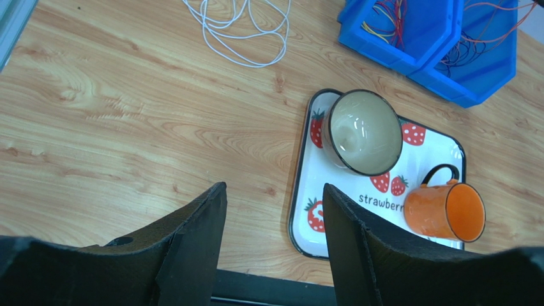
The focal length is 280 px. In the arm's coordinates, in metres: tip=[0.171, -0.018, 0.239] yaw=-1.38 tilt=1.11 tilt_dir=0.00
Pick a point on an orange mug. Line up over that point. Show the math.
Orange mug: at (444, 210)
Spot straight below the gripper: (210, 200)
Error right in the picture ≈ 0.324 m
Error up in the picture ≈ -0.008 m
Picture right, in the arm's axes = (cos(yaw), sin(yaw)) = (cos(-1.38), sin(-1.38)) = (0.190, -0.982)
Picture up, in the arm's axes = (-sin(yaw), cos(yaw)) = (0.982, 0.190)
Move = error right · picture right + error up · picture up = 0.324 · (0.190, -0.982) + (-0.008) · (0.982, 0.190) = (0.054, -0.320) m
Target = tip + move = (0.171, -0.018) + (0.054, -0.320) = (0.225, -0.338) m
Distance to move = √(0.054² + (-0.320)²) = 0.325 m
Lined up before the move (within 0.02 m)? 0.325 ≥ 0.02, so no
